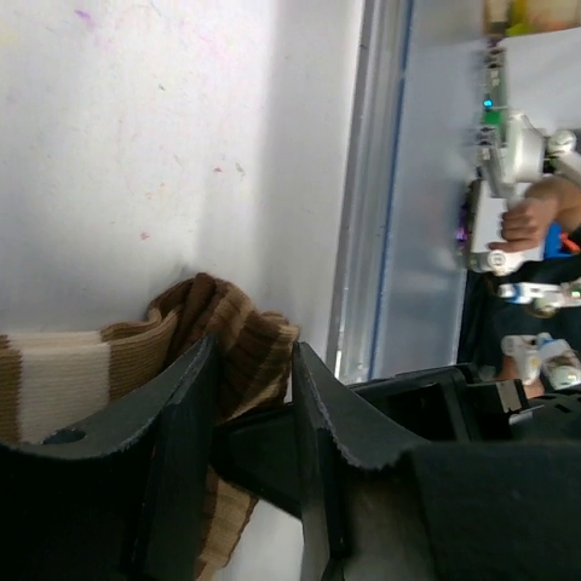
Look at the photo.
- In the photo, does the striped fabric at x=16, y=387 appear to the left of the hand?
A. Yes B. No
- A. Yes
